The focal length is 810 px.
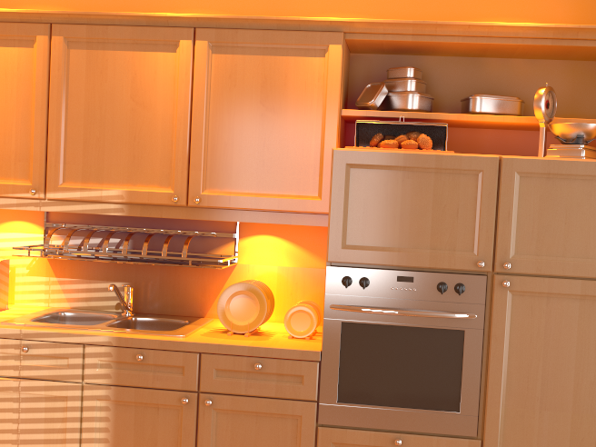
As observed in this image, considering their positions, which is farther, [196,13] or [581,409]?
[196,13]

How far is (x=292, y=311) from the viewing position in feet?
10.5

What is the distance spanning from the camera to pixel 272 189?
322cm

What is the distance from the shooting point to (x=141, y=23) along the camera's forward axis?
10.8 ft

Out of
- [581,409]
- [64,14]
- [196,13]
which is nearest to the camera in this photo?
[581,409]

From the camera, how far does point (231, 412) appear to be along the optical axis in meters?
2.99

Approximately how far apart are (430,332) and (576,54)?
51.1 inches

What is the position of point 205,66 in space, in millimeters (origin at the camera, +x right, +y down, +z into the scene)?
(-367, -624, 3240)

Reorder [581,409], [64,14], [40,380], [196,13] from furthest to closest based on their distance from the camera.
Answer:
[196,13] > [64,14] > [40,380] > [581,409]

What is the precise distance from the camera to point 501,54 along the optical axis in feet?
10.9

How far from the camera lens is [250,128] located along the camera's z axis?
323cm

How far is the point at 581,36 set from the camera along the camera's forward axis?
3.05 meters

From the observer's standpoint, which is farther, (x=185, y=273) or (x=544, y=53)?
(x=185, y=273)

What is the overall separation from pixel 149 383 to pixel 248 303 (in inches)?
19.6

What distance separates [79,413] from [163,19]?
5.18 feet

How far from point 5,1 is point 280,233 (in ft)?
5.34

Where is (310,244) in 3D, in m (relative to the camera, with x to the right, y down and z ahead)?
(0.05, 0.09, 3.53)

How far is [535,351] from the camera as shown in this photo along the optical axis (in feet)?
9.30

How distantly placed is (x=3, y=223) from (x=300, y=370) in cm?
166

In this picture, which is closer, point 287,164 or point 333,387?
point 333,387

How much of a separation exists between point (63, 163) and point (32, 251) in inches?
22.9

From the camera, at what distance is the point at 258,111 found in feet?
10.6

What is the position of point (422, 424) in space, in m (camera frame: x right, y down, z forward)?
(0.45, 0.73, 2.89)
